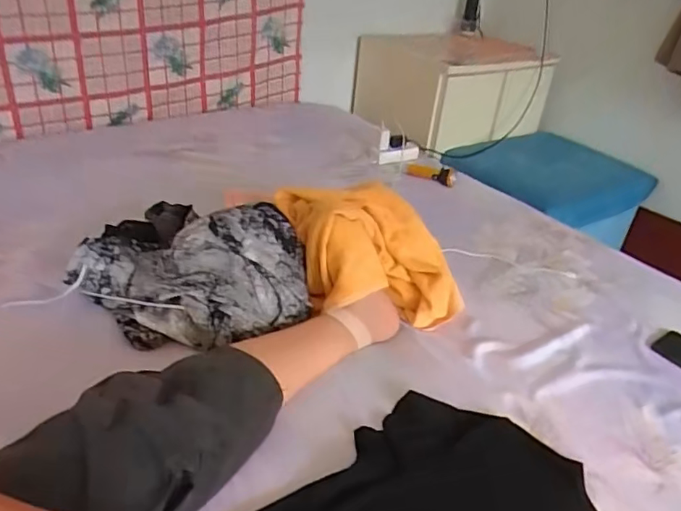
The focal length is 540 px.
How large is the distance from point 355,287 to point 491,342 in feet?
0.744

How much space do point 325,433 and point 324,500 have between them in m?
0.092

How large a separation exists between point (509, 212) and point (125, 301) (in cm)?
77.6

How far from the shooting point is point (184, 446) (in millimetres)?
553

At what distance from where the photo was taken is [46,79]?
1.362 metres

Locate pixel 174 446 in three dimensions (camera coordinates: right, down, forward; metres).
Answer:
(-0.165, 0.191, 0.545)

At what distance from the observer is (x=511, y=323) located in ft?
2.750

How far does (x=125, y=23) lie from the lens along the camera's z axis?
134.1cm

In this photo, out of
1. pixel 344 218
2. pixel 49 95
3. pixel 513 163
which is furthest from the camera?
pixel 513 163

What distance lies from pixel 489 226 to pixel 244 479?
0.734 meters

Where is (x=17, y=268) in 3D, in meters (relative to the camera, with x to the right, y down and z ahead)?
(-0.507, 0.020, 0.875)

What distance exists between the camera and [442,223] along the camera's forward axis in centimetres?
120.2

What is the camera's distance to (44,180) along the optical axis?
45.52 inches

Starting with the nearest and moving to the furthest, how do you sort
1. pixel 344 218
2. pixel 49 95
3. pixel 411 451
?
pixel 411 451 → pixel 344 218 → pixel 49 95

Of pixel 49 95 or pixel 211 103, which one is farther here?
pixel 211 103

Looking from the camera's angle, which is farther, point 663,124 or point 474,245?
point 663,124

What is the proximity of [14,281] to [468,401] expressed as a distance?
699 mm

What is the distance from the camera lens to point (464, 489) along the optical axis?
552 millimetres

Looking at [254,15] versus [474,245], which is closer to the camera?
[474,245]

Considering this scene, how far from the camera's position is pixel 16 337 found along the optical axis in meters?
0.780

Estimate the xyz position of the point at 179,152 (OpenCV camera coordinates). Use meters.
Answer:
(-0.363, -0.233, 1.234)

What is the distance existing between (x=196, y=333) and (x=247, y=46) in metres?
1.046

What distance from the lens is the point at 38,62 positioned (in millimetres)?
1352
